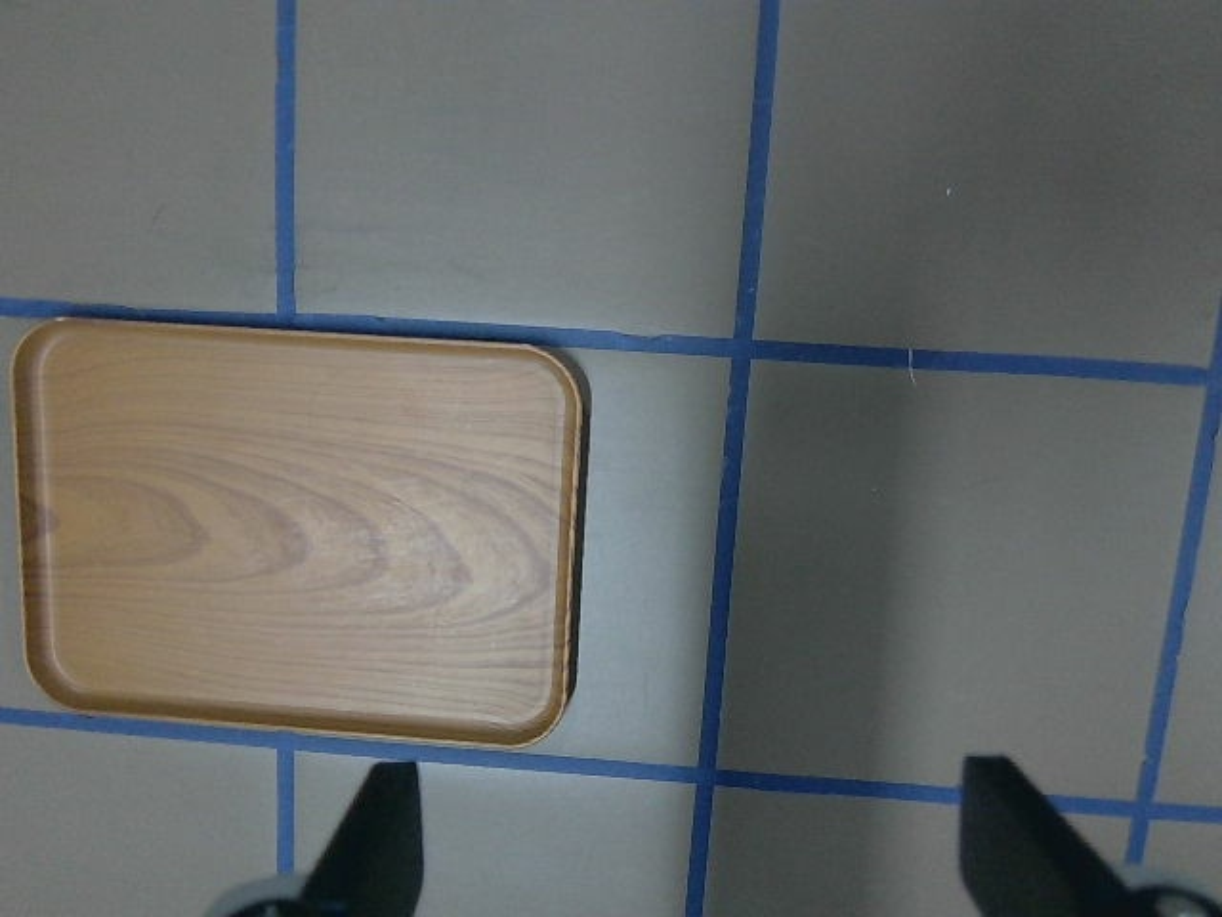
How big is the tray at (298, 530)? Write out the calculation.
Real size ≈ 31.2 cm
Edge pixels: (22, 516), (572, 549)
Size in the image = √((572 − 22)² + (549 − 516)²) = 551 px
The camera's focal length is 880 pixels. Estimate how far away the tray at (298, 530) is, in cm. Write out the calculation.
Distance from the camera = focal length × real size ÷ size in the image = 880 × 31.2 ÷ 551 = 49.8 cm
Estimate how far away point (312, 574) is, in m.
0.493
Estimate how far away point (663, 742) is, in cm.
49.9
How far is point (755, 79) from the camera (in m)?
0.442
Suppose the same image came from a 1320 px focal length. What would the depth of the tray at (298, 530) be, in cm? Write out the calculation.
Distance from the camera = focal length × real size ÷ size in the image = 1320 × 31.2 ÷ 551 = 74.7 cm
